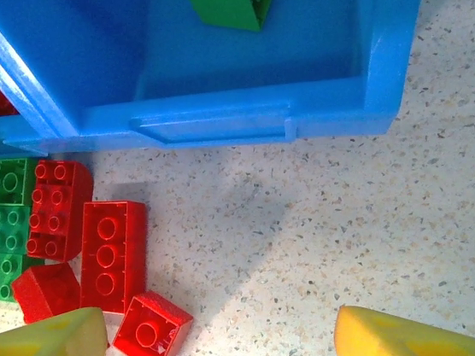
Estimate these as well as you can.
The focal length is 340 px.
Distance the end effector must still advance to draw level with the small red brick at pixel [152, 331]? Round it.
6 cm
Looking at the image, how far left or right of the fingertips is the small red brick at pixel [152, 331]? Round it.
4 cm left
